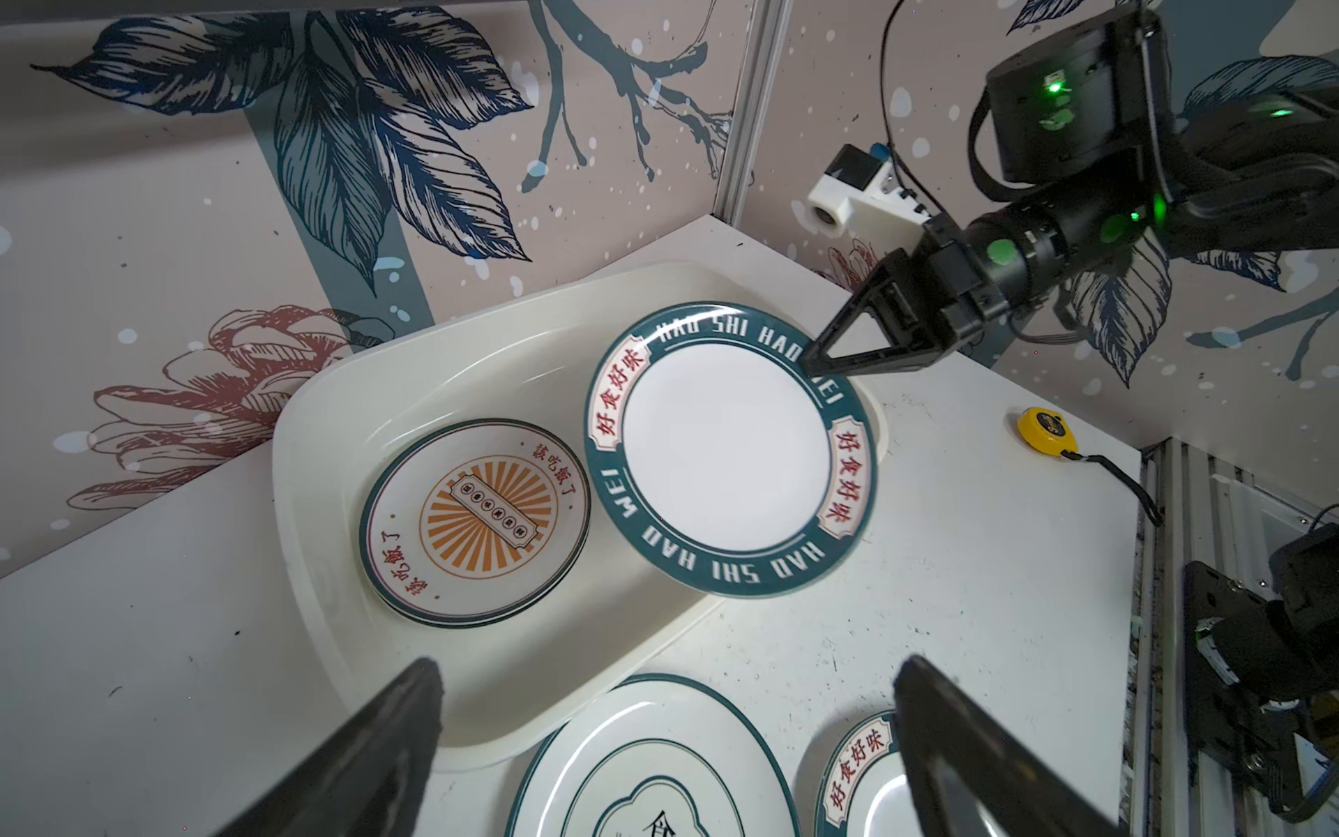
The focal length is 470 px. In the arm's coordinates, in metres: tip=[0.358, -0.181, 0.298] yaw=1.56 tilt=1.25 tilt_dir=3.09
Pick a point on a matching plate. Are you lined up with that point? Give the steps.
Matching plate: at (657, 765)
Going straight down, the gripper lands at: (612, 835)
Error right in the image ≈ 0.029 m
Error up in the image ≈ 0.033 m
Image right, in the arm's axes = (cos(yaw), sin(yaw)) = (cos(1.56), sin(1.56)) = (0.011, 1.000)
Image up, in the arm's axes = (-sin(yaw), cos(yaw)) = (-1.000, 0.011)
Move = error right * image right + error up * image up = 0.029 * (0.011, 1.000) + 0.033 * (-1.000, 0.011) = (-0.033, 0.029) m
New position = tip + move = (0.358, -0.181) + (-0.033, 0.029) = (0.325, -0.152) m
Distance to move = sqrt((-0.033)^2 + 0.029^2) = 0.044 m
Lined up (within 0.02 m)? 0.044 >= 0.02, so no
